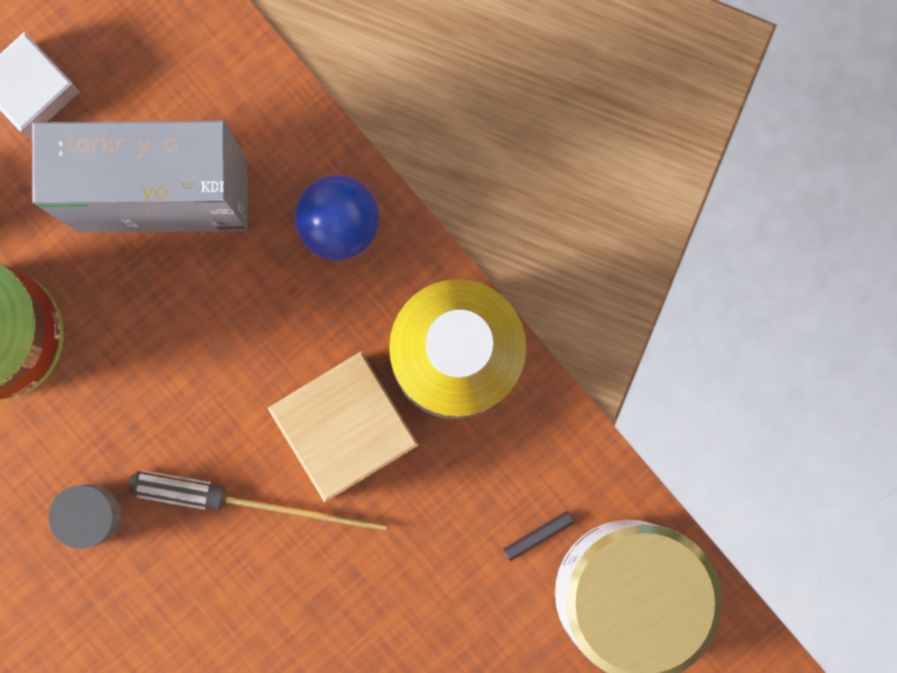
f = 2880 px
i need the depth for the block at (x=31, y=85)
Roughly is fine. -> 1.4 metres
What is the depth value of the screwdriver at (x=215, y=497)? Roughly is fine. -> 1.5 metres
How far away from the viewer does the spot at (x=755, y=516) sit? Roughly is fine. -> 2.4 metres
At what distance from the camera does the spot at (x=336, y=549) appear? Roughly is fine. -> 1.5 metres
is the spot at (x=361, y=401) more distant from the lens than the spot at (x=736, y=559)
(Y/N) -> N
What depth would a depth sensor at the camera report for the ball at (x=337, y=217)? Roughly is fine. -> 1.4 metres
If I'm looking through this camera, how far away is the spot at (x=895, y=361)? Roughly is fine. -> 2.4 metres
